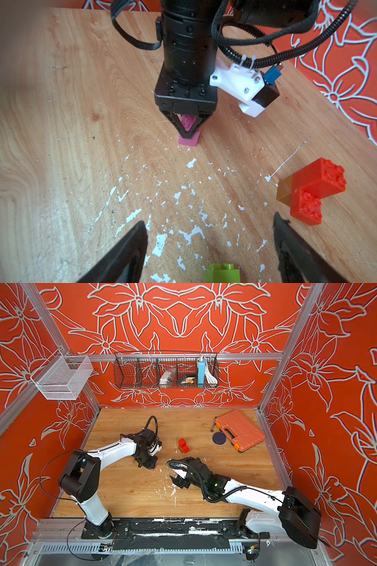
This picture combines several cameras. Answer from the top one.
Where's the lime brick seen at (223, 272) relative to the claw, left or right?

right

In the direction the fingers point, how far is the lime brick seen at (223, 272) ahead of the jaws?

33 mm

